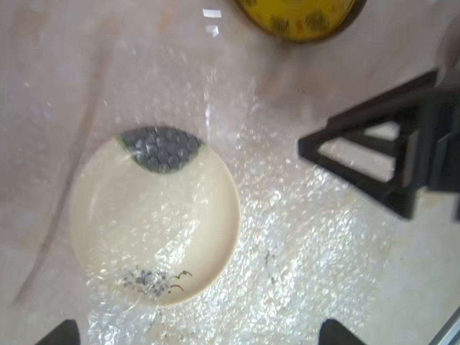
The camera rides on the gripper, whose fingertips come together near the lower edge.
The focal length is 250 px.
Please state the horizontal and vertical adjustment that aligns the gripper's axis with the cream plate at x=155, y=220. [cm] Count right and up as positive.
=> -4.1, -4.0
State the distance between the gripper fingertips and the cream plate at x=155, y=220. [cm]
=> 15.0
